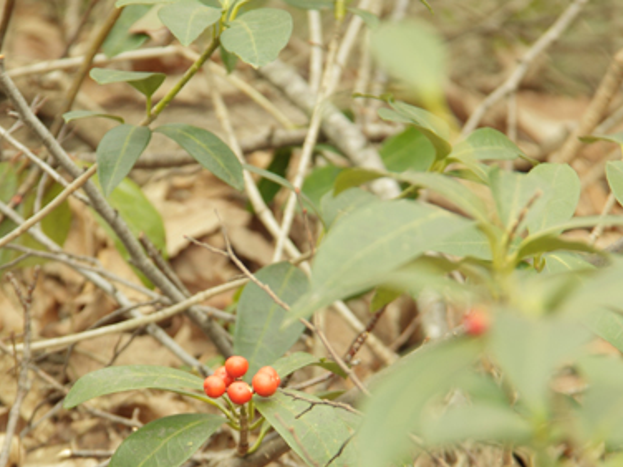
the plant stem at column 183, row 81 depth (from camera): 451 mm
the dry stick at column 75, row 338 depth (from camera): 547 mm
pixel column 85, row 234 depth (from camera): 727 mm
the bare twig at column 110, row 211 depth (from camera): 477 mm
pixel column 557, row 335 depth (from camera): 251 mm
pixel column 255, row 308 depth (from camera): 489 mm
